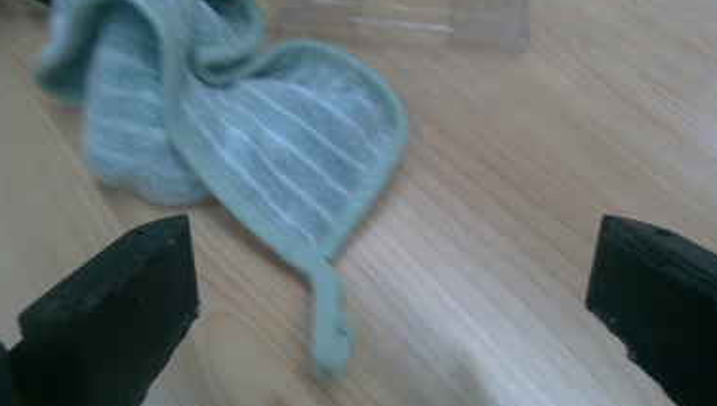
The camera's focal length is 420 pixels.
> Depth of the cloth at (239, 132) from the viewer?
The cloth at (239, 132) sits 0.181 metres from the camera.
> How far off is point (502, 223) from the cloth at (239, 132)?
From the cloth at (239, 132) to point (502, 223) it is 0.120 metres.
> Which has the larger distance to the camera, point (292, 365) or point (40, 183)?
Between point (292, 365) and point (40, 183), the object deeper in the scene is point (40, 183).
> What depth does the camera see point (605, 180) at?
Relative to the camera, point (605, 180) sits at a depth of 0.185 metres.
